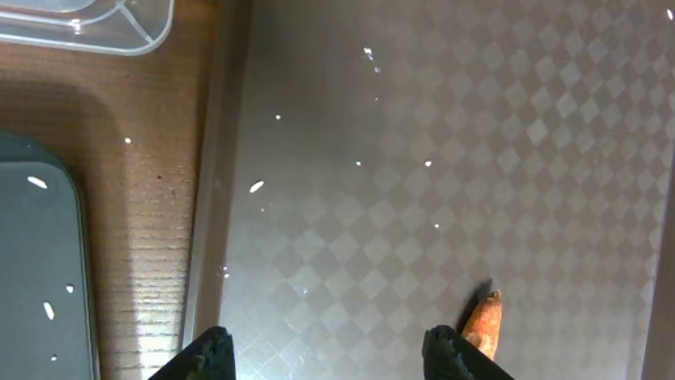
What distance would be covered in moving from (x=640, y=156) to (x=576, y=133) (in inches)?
2.11

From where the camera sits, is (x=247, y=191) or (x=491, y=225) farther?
(x=491, y=225)

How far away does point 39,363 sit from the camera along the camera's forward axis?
16.8cm

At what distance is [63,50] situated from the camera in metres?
0.17

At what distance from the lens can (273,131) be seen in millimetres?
194

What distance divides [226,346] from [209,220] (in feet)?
0.34

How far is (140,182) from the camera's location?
7.06 inches

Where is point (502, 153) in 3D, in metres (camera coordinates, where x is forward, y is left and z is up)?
(0.235, -0.090, 0.020)

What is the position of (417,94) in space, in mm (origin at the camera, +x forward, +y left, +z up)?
(217, -40, 48)

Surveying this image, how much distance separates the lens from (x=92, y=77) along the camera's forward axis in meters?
0.17

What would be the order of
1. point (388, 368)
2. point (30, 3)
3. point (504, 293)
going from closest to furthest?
point (30, 3) → point (388, 368) → point (504, 293)

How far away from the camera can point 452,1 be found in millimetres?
221

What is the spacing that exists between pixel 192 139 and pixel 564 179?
0.21 m

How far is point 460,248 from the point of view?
0.754ft

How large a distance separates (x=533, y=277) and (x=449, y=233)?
0.208 feet

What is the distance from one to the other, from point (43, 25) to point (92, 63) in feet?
0.07

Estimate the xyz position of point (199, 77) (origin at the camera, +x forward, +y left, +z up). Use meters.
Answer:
(0.184, 0.061, 0.049)

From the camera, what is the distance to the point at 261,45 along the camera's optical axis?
19.1 centimetres

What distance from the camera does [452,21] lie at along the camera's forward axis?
0.22 m

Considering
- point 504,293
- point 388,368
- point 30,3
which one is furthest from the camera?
point 504,293

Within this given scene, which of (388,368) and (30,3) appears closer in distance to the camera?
(30,3)

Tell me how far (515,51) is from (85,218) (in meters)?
0.23

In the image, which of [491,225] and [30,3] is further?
[491,225]
